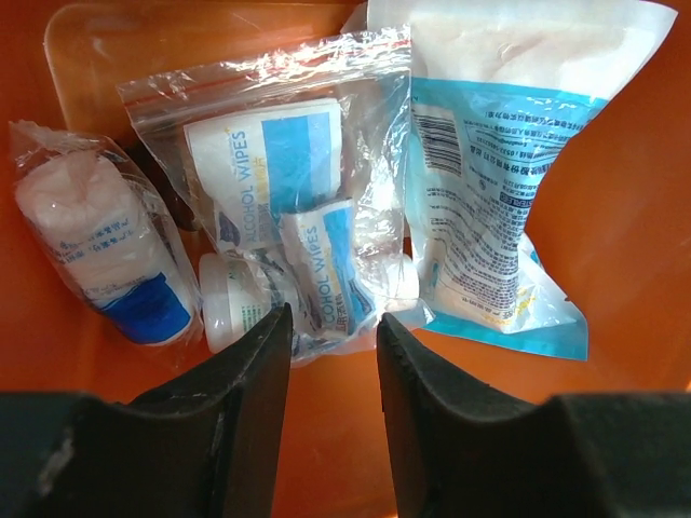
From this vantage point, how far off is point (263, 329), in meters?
0.119
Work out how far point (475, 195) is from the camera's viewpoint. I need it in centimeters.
15.6
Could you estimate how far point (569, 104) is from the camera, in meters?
0.128
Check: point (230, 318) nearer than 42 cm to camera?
Yep.
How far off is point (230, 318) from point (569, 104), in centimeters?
14.5
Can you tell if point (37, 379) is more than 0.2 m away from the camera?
Nope.
